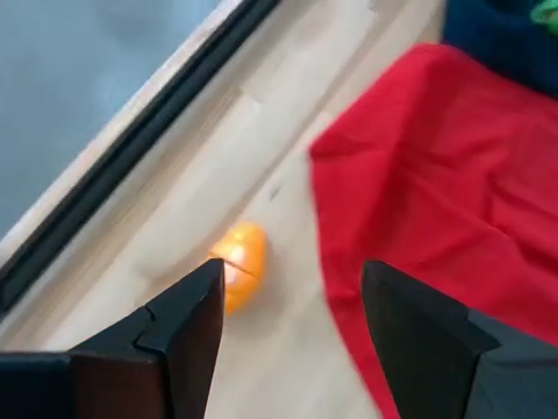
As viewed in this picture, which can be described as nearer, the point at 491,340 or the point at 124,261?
the point at 491,340

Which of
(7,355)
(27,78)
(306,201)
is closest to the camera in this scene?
(7,355)

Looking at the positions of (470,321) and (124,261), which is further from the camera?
(124,261)

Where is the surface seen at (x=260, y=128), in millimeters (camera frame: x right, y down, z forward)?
(-16, -71, 333)

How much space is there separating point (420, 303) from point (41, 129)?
1.408 metres

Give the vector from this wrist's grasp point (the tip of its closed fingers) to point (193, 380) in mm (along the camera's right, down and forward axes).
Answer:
(-23, 14, -36)

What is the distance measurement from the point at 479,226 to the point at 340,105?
0.155 meters

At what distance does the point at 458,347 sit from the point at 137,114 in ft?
1.003

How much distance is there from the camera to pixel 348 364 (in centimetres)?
29.3

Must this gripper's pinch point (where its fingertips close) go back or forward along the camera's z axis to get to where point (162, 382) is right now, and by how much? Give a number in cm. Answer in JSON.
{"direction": "back", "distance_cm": 5.3}

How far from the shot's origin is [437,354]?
70 mm

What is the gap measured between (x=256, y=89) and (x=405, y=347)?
0.977 feet

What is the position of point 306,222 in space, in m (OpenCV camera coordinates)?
(0.022, 0.011, 0.316)

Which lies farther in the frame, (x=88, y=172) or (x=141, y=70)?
(x=141, y=70)

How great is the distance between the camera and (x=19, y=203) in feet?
3.746

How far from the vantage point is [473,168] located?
33.0 centimetres

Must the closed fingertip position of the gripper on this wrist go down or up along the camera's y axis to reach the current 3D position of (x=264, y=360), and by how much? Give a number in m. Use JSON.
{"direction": "down", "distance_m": 0.096}

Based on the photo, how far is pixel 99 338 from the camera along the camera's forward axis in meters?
0.061

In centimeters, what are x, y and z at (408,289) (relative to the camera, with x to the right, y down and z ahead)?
(2.9, 1.8, 8.5)

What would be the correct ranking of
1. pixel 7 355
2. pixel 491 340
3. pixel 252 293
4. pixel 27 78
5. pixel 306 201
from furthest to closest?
pixel 27 78 > pixel 306 201 > pixel 252 293 > pixel 491 340 > pixel 7 355

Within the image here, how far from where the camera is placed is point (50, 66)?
1.247 meters

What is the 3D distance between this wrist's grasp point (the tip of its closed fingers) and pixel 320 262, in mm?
203

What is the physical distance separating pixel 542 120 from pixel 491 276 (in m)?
0.159

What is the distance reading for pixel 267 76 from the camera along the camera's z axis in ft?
1.133

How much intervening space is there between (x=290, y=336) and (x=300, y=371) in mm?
27

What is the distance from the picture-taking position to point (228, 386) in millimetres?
283

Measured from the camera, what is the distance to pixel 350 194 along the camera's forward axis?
0.305m
